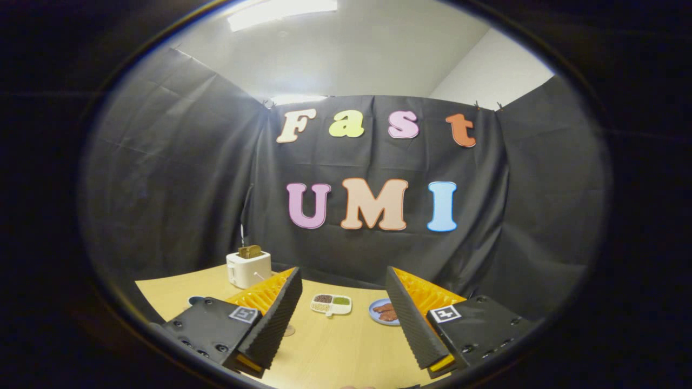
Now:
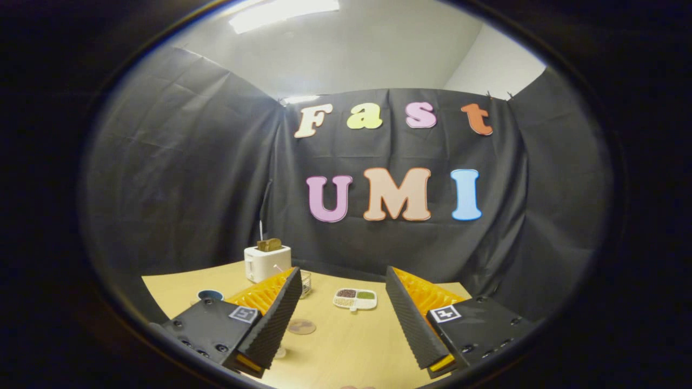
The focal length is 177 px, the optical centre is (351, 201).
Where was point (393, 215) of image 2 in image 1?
[370, 224]
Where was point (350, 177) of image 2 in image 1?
[329, 186]
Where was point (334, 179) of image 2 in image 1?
[313, 187]
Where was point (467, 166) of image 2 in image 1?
[445, 178]
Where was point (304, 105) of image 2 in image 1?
[288, 108]
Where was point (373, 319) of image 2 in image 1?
[347, 324]
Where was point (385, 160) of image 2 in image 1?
[364, 170]
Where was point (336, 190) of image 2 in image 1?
[315, 198]
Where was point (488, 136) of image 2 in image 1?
[470, 149]
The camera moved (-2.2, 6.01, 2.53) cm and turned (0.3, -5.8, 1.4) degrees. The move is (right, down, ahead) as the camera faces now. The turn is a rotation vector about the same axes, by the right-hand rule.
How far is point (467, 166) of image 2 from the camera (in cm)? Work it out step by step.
Same point in image 1: (445, 178)
Lens distortion: too large to triangulate
Estimated depth ~ 77.2 cm
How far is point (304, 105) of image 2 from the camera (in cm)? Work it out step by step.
Same point in image 1: (288, 108)
Lens distortion: too large to triangulate
Estimated depth ~ 121.7 cm
